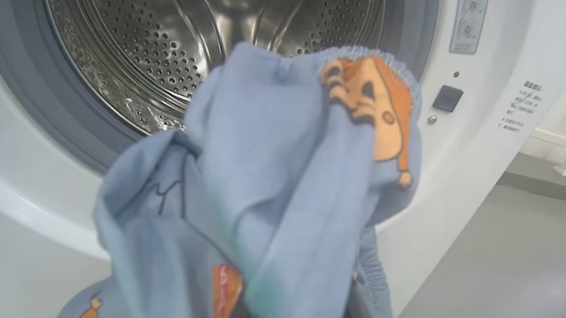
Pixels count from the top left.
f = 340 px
<question>Which is nearest the camera out of the point at <177, 36> and the point at <500, 271>?</question>
<answer>The point at <177, 36></answer>
<question>Depth to the point at <76, 216>, please. (in centimetres)</question>
<answer>33.3 centimetres</answer>
<question>Report the depth value at the point at <172, 17>. (in centimetres)</question>
<answer>60.2 centimetres</answer>
<question>In this picture, how far from the camera is the point at <59, 289> (centimetres)?</question>
<answer>36.0 centimetres</answer>
